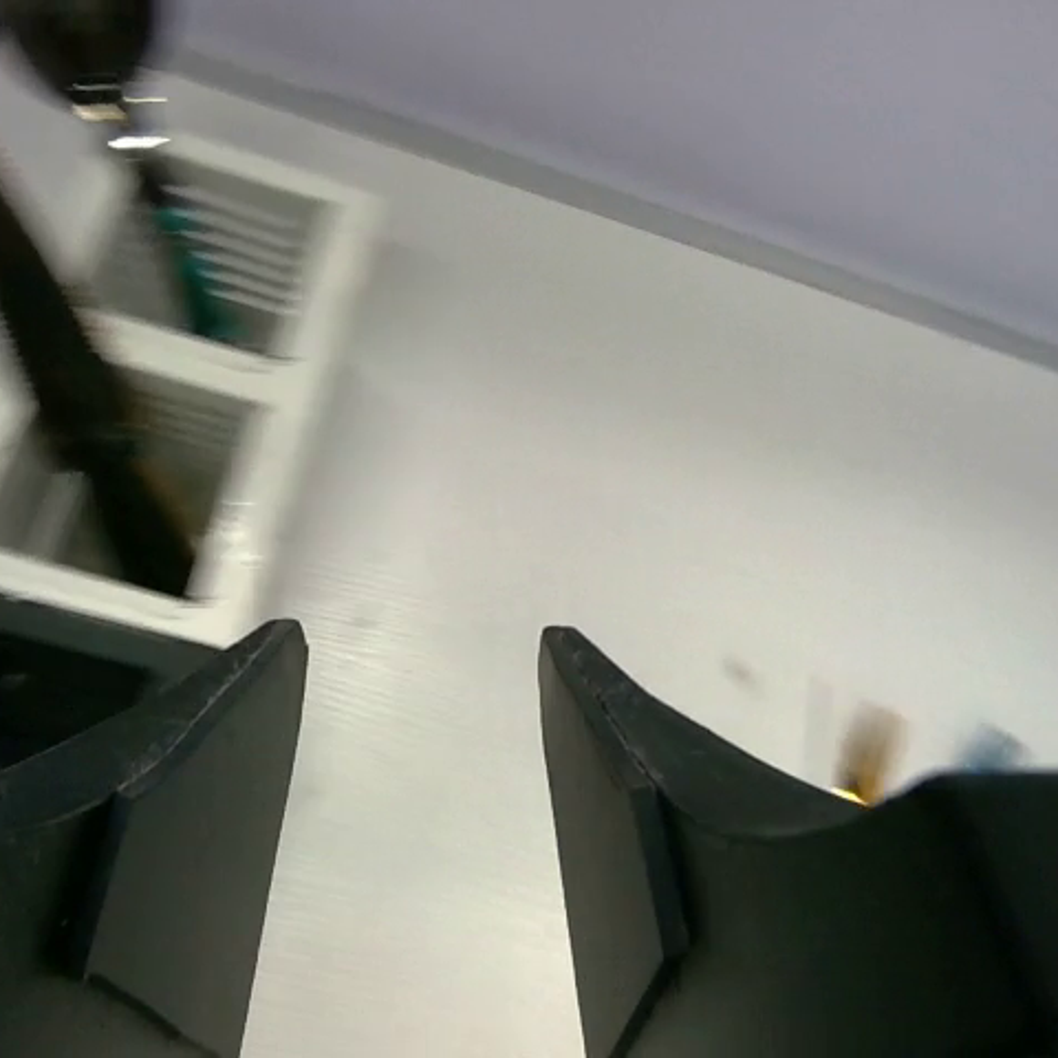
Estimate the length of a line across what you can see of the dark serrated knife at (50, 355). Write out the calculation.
Actual size ≈ 2.6 cm
Endpoints: (16, 370), (91, 339)
Size in the image = sqrt((91 - 16)^2 + (370 - 339)^2) = 81 px
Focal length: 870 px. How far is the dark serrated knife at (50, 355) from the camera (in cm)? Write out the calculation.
Depth = focal length * actual size / size in the image = 870 * 2.6 / 81 = 27.9 cm
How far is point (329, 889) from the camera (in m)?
0.372
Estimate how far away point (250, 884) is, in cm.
11.7
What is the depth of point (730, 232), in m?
0.542
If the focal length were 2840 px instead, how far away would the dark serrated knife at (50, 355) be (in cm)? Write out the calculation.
Depth = focal length * actual size / size in the image = 2840 * 2.6 / 81 = 91.2 cm
